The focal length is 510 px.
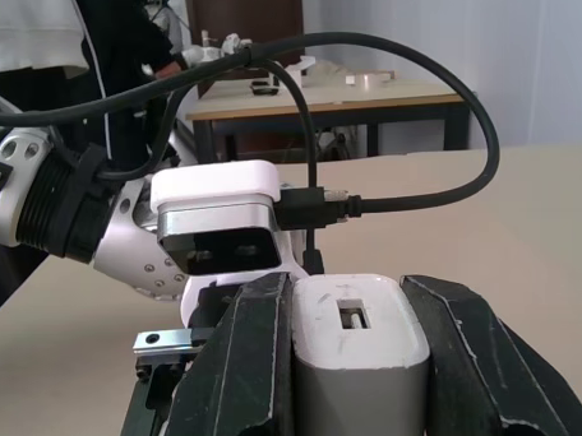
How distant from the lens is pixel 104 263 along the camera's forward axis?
27.6cm

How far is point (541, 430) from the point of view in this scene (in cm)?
5.7

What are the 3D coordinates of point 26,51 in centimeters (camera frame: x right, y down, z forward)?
(-47.2, -29.7, 92.0)

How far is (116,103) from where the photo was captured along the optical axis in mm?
195

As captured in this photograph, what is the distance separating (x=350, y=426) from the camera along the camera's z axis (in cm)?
7.6

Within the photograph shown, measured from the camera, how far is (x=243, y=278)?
214 mm

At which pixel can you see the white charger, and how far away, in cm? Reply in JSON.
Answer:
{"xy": [359, 363], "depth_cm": 7.4}

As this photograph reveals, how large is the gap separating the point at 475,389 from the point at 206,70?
0.550 feet

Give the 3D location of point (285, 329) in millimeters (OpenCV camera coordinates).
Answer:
(-1, 17, 74)

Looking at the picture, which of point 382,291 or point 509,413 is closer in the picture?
point 509,413

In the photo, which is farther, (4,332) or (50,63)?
(50,63)

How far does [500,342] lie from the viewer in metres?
0.07

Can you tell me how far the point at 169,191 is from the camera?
0.17 meters

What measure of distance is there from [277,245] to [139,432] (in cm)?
8.5

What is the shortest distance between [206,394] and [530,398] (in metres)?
0.04

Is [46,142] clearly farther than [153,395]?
Yes

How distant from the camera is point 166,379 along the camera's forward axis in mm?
202

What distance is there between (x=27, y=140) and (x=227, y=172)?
0.461 feet
